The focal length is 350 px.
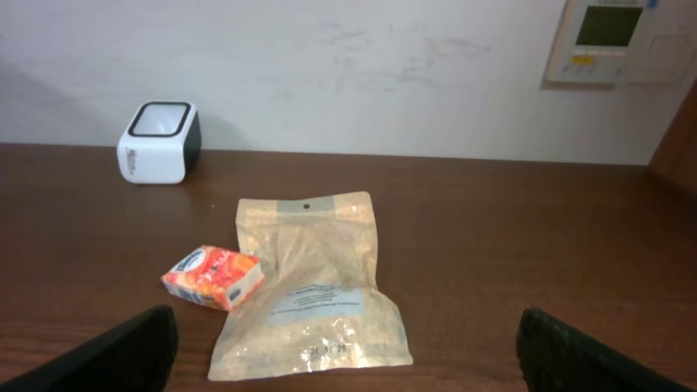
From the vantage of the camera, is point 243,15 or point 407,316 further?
point 243,15

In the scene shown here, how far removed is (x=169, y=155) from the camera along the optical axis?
48.9cm

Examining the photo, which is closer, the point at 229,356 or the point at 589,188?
the point at 229,356

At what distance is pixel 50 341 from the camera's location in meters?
0.278

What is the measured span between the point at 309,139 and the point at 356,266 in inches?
13.55

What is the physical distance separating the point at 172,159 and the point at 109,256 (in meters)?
0.168

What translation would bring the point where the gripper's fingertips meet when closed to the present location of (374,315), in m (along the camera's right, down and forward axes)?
(0.023, 0.059, 0.181)

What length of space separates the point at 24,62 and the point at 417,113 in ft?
2.112

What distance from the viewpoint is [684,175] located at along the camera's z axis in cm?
58.9

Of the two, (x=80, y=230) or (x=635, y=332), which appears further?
(x=80, y=230)

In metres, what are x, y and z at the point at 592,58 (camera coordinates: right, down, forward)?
(0.399, -0.220, 0.564)

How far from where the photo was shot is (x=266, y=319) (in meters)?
0.268

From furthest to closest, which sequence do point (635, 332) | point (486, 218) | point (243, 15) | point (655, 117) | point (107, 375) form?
point (655, 117) → point (243, 15) → point (486, 218) → point (635, 332) → point (107, 375)

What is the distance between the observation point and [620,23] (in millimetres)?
540

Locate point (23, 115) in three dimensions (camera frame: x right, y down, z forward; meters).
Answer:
(-0.556, -0.136, 0.605)

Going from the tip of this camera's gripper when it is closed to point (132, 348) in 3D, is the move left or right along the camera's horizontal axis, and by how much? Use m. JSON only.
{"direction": "left", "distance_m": 0.046}

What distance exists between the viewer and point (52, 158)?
576 millimetres

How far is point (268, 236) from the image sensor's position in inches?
14.31

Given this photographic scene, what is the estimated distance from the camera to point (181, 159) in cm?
49.6

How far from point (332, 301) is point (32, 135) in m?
0.674

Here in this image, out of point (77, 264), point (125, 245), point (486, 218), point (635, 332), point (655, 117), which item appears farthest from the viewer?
point (655, 117)

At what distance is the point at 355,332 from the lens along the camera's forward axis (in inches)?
10.39

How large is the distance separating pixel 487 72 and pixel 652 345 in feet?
1.412

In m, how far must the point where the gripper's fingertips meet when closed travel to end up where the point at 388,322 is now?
0.199

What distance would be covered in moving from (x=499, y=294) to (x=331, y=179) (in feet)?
0.958

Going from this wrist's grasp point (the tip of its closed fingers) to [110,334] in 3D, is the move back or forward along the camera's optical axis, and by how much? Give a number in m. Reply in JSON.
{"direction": "back", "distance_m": 0.022}

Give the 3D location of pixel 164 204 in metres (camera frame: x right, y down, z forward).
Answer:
(-0.238, 0.012, 0.464)
